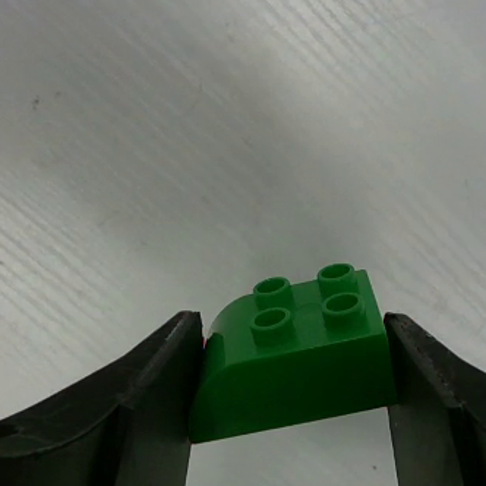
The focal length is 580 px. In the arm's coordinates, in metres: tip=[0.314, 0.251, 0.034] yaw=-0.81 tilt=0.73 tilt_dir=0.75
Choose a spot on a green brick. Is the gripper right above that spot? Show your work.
Green brick: pixel (297, 353)
Spot straight below the gripper: (290, 325)
Offset right in the image ~ 0.001 m
Offset up in the image ~ 0.001 m
Image right, in the arm's axes = (cos(yaw), sin(yaw)) = (cos(-0.81), sin(-0.81)) = (0.689, -0.724)
Image up, in the arm's axes = (-sin(yaw), cos(yaw)) = (0.724, 0.689)
Move = offset right * image right + offset up * image up = 0.001 * (0.689, -0.724) + 0.001 * (0.724, 0.689) = (0.001, 0.000) m
Goal = tip + move = (0.314, 0.251) + (0.001, 0.000) = (0.315, 0.251) m
Length of the move = sqrt(0.001**2 + 0.000**2) = 0.001 m
Lined up (within 0.02 m)? 0.001 < 0.02, so yes
